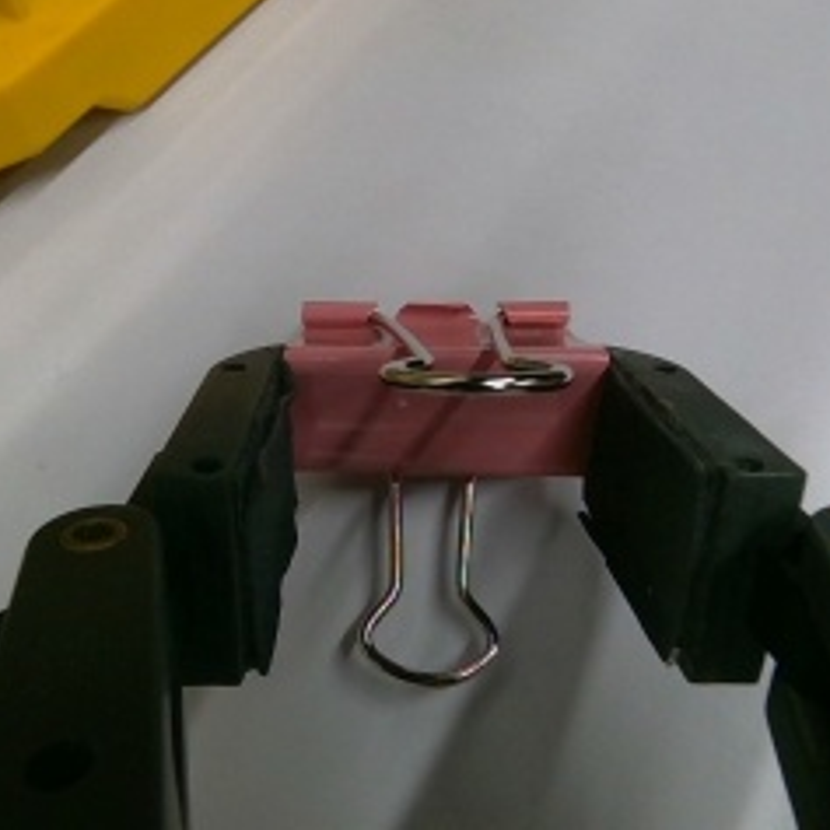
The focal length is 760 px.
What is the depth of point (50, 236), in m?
0.14
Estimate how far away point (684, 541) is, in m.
0.07
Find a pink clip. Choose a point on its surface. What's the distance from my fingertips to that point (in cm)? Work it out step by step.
Where the fingertips would meet: at (460, 423), depth: about 11.2 cm
Pink clip: at (436, 393), depth: about 9.2 cm
Ahead = object depth - fingertip depth = 9.2 - 11.2 = -2.0 cm
Right of the fingertips: about -0.5 cm
Down from the fingertips: about -0.4 cm
Distance = sqrt(ahead^2 + right^2 + down^2) = sqrt((-2.0)^2 + (-0.5)^2 + (-0.4)^2) = 2.1 cm
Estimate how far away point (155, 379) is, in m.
0.13
